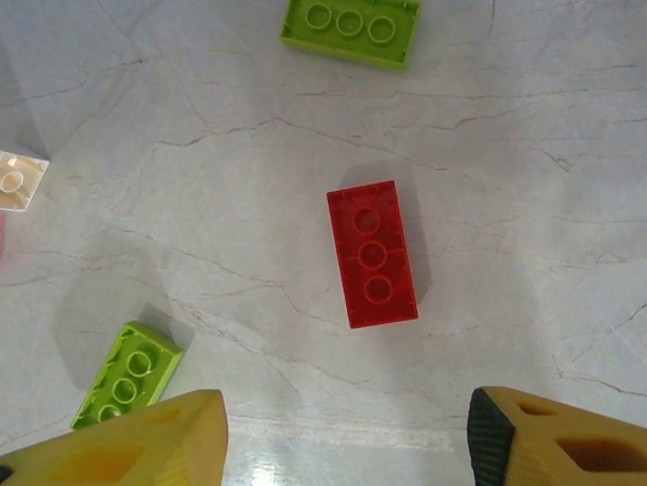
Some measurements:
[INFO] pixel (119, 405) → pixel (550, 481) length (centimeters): 24
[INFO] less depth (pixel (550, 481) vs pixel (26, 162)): pixel (550, 481)
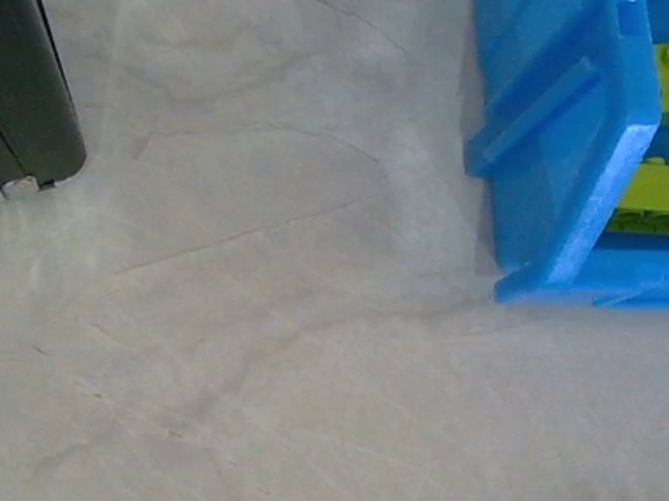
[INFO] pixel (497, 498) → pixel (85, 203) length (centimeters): 20
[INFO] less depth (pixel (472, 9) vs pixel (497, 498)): pixel (497, 498)
